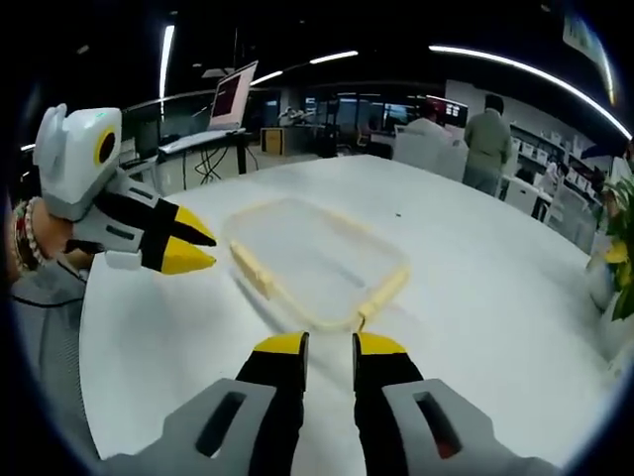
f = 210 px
the point at 330,130 distance from lens ... 4.679m
the point at 267,122 z-depth ... 4.843m
farther from camera (the point at 328,166 vs the point at 411,334) ... the point at 328,166
nearer to lens (the point at 290,155 / the point at 503,205) ... the point at 503,205
lens-to-point at 419,283 distance ... 0.243m
